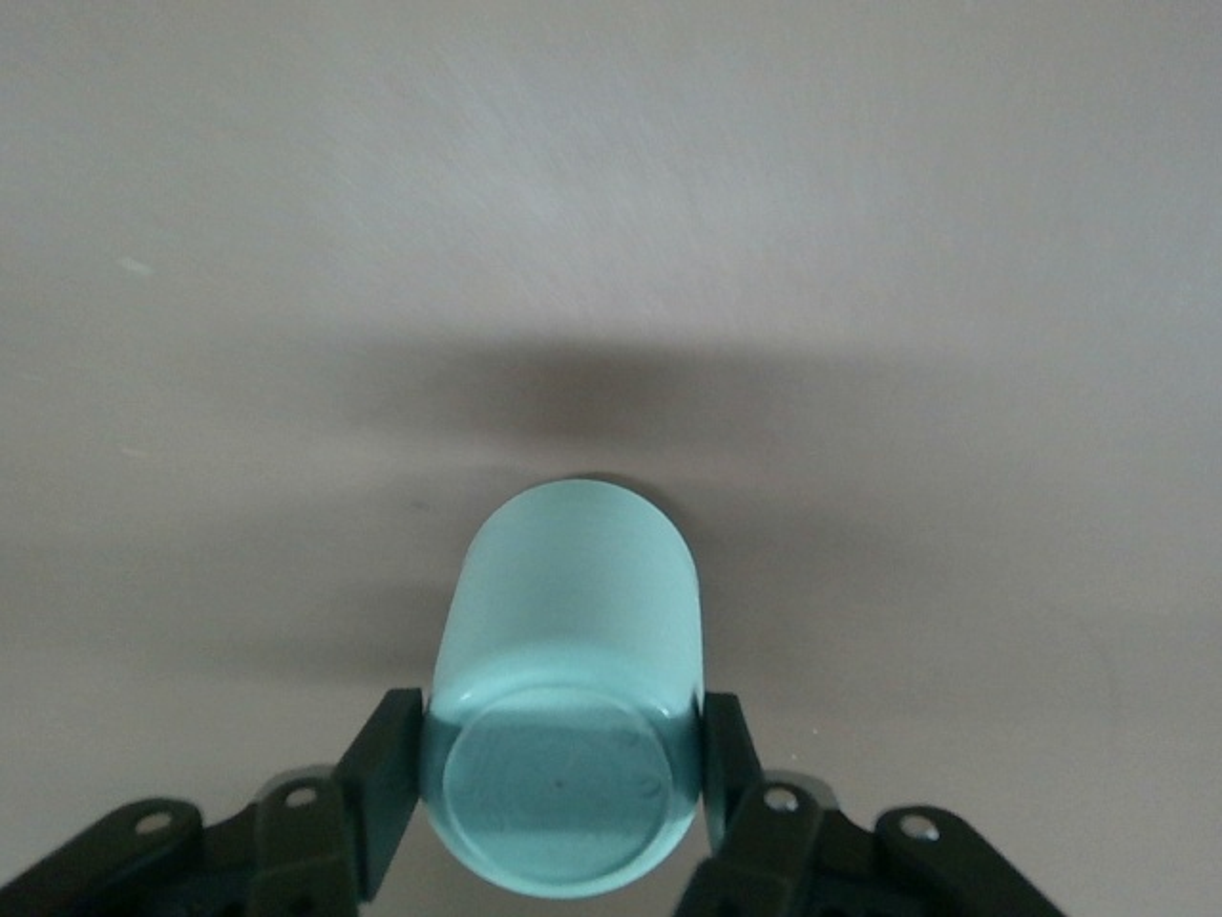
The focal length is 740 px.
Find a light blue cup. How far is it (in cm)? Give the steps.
Pixel: (562, 726)
Edges: (433, 685), (701, 691)
Apparent span = √((701 − 433)² + (691 − 685)²) = 268 px
Actual span ≈ 5.2 cm
Depth = focal length × actual span ÷ apparent span = 740 × 5.2 ÷ 268 = 14.4 cm
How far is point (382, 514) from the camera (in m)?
0.243
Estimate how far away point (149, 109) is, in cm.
21.4
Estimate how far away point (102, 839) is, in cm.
10.3
